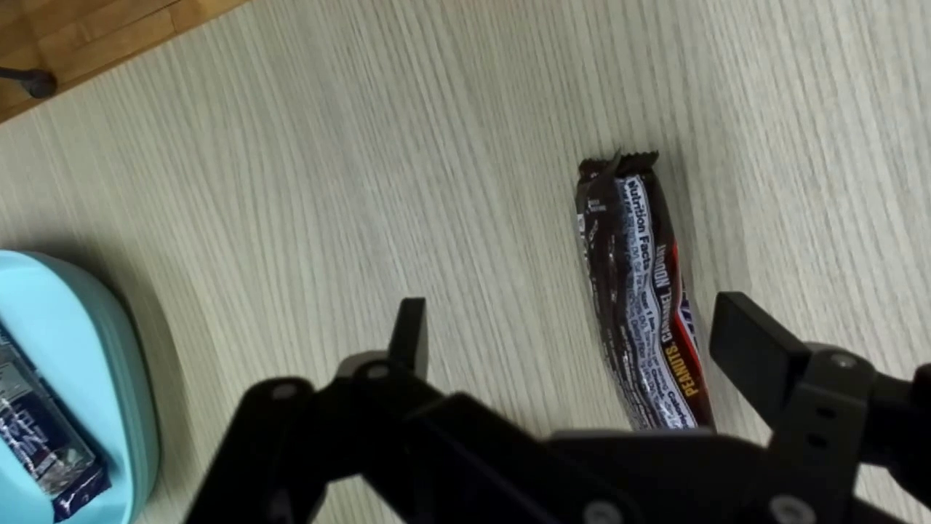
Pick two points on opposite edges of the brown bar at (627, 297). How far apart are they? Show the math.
True size ≈ 3.4 cm
Endpoints: (593, 304), (683, 286)
Size in the image = √((683 − 593)² + (304 − 286)²) = 92 px
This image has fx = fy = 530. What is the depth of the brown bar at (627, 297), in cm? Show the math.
Depth = focal length × true size ÷ size in the image = 530 × 3.4 ÷ 92 = 19.6 cm
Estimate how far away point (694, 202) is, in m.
0.210
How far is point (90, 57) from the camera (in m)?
1.277
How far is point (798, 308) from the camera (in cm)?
20.5
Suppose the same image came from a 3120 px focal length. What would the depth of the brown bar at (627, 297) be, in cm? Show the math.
Depth = focal length × true size ÷ size in the image = 3120 × 3.4 ÷ 92 = 115.3 cm
